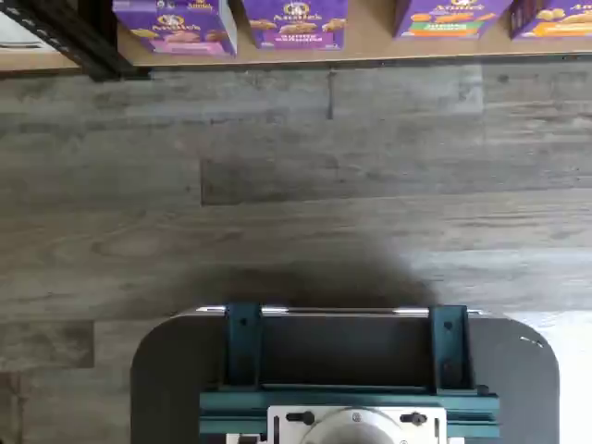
Prompt: nearer the camera? the dark mount at column 344, row 374 or the grey plank floor at column 296, row 212
Response: The dark mount.

Prompt: What's farther from the viewpoint: pixel column 244, row 397 or pixel column 402, row 243?
Response: Pixel column 402, row 243.

Prompt: Camera-to-pixel column 464, row 25 range? Report lengths in meters.
Response: Around 0.851 metres.

Prompt: How long would a straight line from the grey plank floor at column 296, row 212 to the dark mount at column 344, row 374 be? Report lengths in meters.
Response: Around 0.391 metres.

Prompt: Depth difference? pixel column 375, row 86 vs. pixel column 279, row 355. Report lengths in meters.
Response: Around 0.327 metres.

Prompt: Given pixel column 388, row 405 and pixel column 386, row 169, return the one closer to the camera.
Response: Pixel column 388, row 405.

Prompt: Roughly how far is pixel column 386, row 169 from pixel column 464, row 25 in the actual scene? Report lengths in meters.
Response: Around 0.262 metres.

